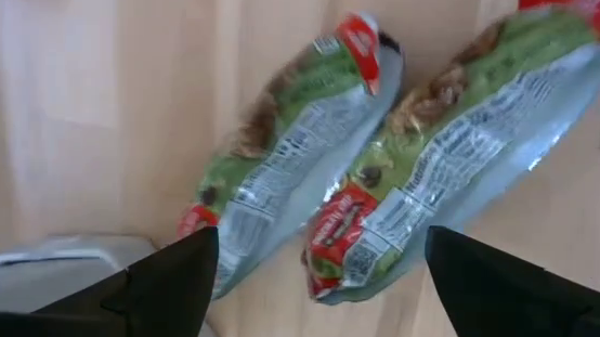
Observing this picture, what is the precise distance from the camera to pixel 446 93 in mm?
105

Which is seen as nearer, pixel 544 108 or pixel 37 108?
pixel 544 108

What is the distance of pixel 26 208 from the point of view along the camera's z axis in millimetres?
191

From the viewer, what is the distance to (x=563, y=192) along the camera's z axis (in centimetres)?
12.5

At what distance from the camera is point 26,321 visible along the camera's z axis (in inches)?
1.60

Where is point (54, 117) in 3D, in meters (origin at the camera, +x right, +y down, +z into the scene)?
(-0.124, -0.026, 0.174)

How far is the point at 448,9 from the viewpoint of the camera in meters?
0.124

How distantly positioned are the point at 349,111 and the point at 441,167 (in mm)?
33

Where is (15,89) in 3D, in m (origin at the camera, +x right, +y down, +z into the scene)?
(-0.146, -0.041, 0.177)

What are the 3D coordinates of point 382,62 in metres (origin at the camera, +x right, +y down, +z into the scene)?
(0.026, -0.034, 0.113)

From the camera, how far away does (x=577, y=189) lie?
124 mm

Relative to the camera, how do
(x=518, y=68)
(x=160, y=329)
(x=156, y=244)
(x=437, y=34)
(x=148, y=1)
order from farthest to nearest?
1. (x=156, y=244)
2. (x=148, y=1)
3. (x=437, y=34)
4. (x=518, y=68)
5. (x=160, y=329)

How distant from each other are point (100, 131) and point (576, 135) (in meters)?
0.198

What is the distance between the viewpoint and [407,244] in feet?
0.380

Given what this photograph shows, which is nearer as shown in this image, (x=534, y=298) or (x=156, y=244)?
(x=534, y=298)

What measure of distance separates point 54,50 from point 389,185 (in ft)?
0.552

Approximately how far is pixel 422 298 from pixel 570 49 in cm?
10.1

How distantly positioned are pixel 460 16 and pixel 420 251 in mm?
82

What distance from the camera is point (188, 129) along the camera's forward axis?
157mm

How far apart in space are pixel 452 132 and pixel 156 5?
0.130 m

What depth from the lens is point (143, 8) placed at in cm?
15.2

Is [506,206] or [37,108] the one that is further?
[37,108]

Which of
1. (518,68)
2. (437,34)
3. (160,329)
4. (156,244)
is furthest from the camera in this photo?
(156,244)
